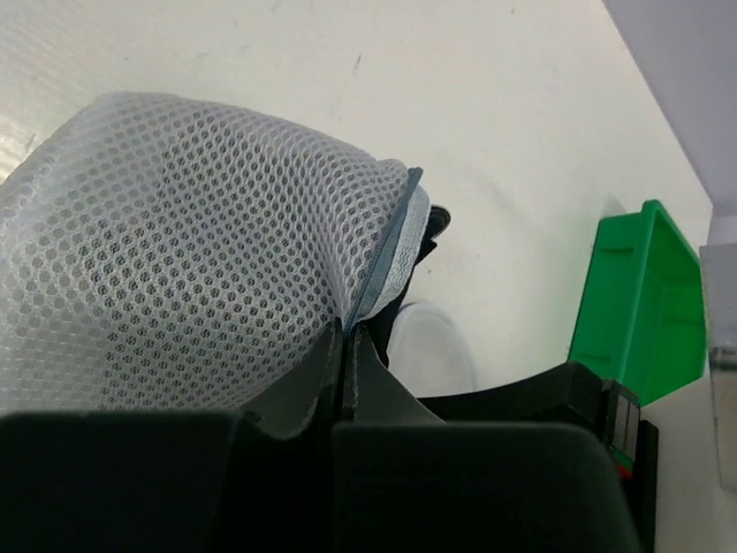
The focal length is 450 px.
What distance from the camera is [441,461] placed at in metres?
0.032

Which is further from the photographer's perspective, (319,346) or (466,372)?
(466,372)

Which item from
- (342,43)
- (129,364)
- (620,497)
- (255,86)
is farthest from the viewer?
(342,43)

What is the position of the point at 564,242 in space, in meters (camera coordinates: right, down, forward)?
(0.213, -0.040, 0.484)

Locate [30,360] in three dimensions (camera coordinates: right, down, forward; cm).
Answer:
(-10.3, 2.5, 13.7)

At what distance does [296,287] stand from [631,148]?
1.948 feet

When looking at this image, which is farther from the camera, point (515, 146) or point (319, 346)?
point (515, 146)

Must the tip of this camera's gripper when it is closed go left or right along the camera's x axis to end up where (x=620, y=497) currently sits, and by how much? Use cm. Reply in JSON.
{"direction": "right", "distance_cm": 2.4}

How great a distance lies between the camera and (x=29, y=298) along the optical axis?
13.7 cm

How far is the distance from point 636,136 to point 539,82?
0.230m

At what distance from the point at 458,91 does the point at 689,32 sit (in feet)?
1.221

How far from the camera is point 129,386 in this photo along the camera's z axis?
146 millimetres

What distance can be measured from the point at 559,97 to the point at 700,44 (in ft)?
0.763

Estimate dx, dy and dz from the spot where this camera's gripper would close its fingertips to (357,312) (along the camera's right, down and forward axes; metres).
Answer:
(0.003, -0.008, -0.013)

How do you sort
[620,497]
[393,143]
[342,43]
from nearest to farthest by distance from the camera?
[620,497] → [342,43] → [393,143]

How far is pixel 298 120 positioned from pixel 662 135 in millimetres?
606

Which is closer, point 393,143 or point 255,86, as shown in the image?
point 255,86

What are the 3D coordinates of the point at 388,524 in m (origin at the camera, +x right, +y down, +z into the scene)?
(0.001, 0.016, 0.029)

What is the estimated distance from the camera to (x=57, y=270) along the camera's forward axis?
14.0cm

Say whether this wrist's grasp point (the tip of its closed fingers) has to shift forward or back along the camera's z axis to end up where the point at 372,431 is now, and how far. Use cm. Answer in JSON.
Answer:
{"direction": "back", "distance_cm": 11.6}

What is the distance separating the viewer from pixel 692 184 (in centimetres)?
72.6

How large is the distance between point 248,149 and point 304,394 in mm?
107

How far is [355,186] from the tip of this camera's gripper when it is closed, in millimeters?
49

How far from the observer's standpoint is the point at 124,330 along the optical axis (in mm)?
145

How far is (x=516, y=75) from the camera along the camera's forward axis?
16.77 inches

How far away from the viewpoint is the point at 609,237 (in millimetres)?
509

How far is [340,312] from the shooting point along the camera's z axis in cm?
14.2
